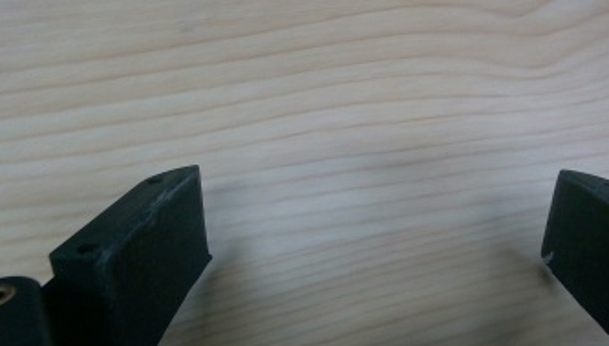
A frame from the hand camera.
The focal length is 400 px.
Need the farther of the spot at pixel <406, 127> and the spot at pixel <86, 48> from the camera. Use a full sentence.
Comparing the spot at pixel <86, 48> and the spot at pixel <406, 127>, the more distant object is the spot at pixel <86, 48>.
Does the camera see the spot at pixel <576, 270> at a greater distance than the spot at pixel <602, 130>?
No.
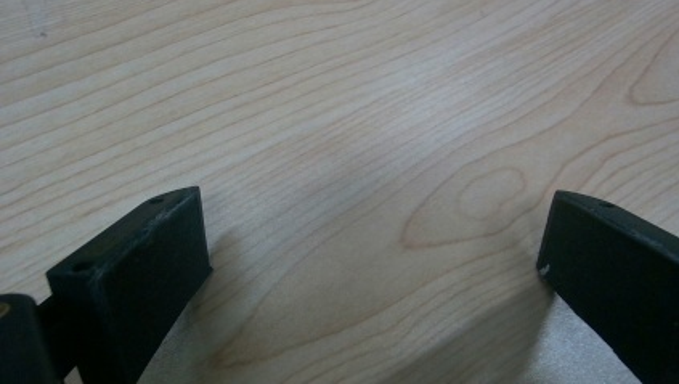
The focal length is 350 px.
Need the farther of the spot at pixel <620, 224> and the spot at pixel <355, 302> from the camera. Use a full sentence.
Comparing the spot at pixel <355, 302> and the spot at pixel <620, 224>, the more distant object is the spot at pixel <355, 302>.
